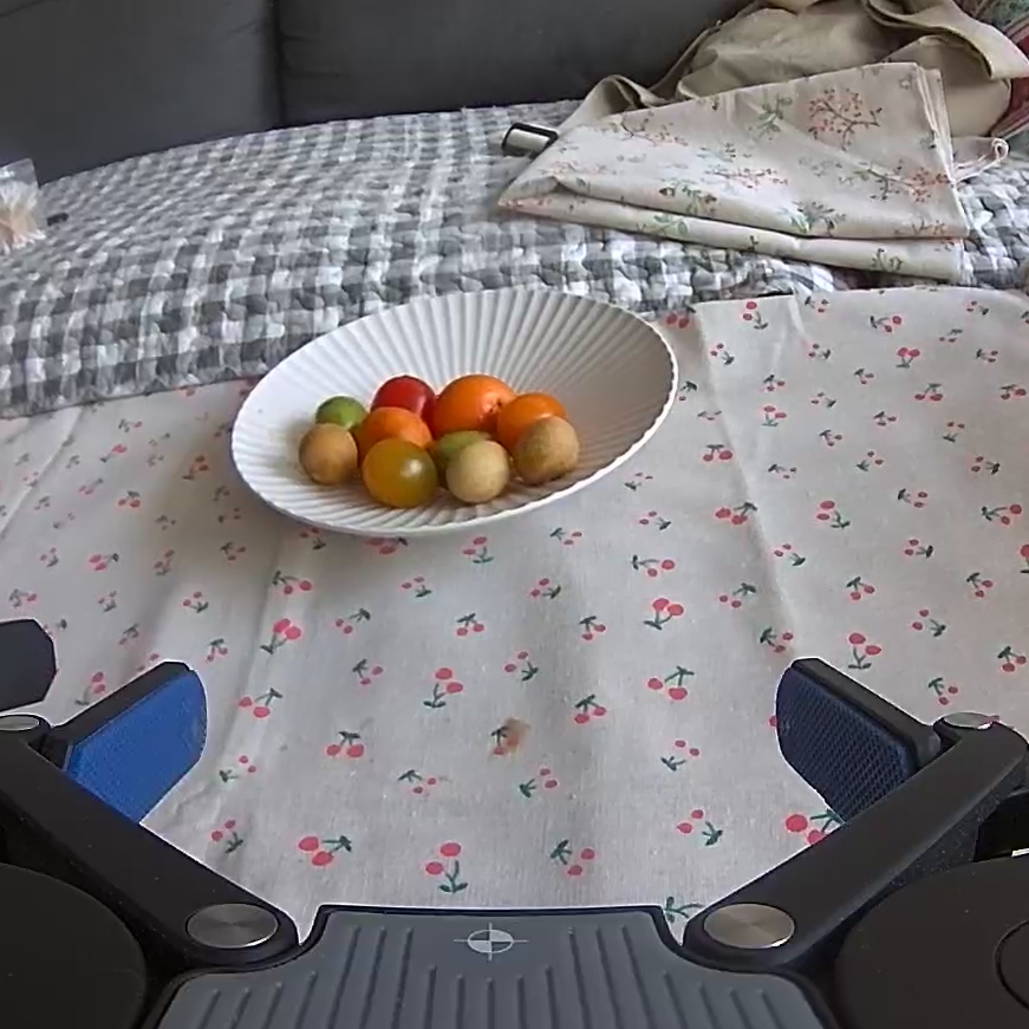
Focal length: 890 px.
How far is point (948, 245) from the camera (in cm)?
48.3
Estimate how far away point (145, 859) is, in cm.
6.4
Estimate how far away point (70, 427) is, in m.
0.539
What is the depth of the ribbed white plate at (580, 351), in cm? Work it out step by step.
Real size ~ 21.2 cm
Edges: (240, 474), (668, 348)
Size in the image = sqrt((668 - 240)**2 + (474 - 348)**2) = 446 px
Distance = focal length * real size / size in the image = 890 * 21.2 / 446 = 42.3 cm
